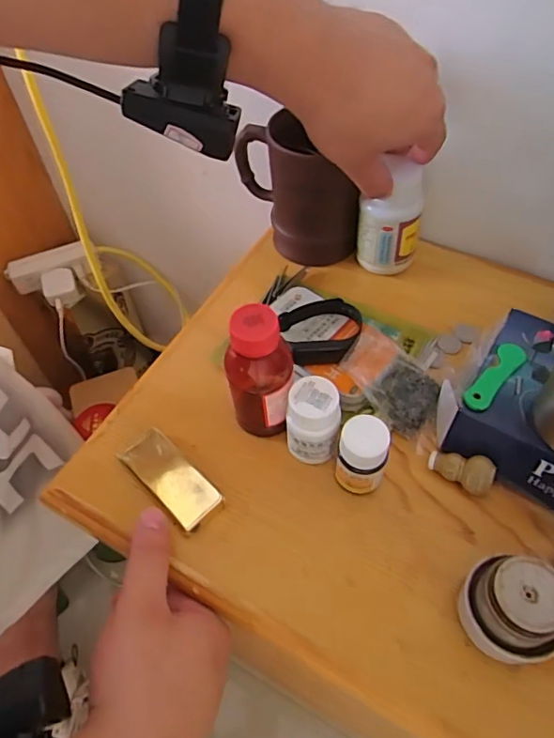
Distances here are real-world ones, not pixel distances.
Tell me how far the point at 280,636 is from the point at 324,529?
67mm

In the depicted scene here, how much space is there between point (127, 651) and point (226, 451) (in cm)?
14.3

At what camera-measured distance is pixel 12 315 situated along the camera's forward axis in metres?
0.788

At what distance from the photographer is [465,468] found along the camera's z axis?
0.344m

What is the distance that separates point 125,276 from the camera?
77.6cm

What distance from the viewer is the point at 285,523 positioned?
340 mm

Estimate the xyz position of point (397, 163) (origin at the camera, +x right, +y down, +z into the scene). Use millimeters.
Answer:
(94, -161, 413)

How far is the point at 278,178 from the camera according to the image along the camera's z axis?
0.424 m

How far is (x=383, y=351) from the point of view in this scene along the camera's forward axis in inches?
15.24

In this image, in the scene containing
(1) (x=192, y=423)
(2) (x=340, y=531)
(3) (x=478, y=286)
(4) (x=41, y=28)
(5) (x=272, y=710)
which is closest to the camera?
(4) (x=41, y=28)

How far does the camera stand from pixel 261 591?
316 millimetres

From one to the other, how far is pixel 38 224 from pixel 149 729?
679 mm

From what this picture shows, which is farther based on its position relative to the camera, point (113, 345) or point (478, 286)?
point (113, 345)

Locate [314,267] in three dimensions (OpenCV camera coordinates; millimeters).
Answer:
(34, -92, 477)

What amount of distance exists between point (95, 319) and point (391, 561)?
0.759 m

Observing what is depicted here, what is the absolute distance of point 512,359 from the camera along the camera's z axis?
35.4 centimetres

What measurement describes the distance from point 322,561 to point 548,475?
150 mm

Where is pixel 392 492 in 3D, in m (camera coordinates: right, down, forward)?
(0.077, 0.082, 0.350)

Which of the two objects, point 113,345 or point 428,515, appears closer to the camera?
point 428,515

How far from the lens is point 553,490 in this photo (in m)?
0.330

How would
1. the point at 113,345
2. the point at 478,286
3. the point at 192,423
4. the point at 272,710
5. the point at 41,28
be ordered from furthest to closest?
the point at 272,710 → the point at 113,345 → the point at 478,286 → the point at 192,423 → the point at 41,28

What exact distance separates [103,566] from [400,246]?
67.1 cm

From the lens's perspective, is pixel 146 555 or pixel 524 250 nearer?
pixel 146 555
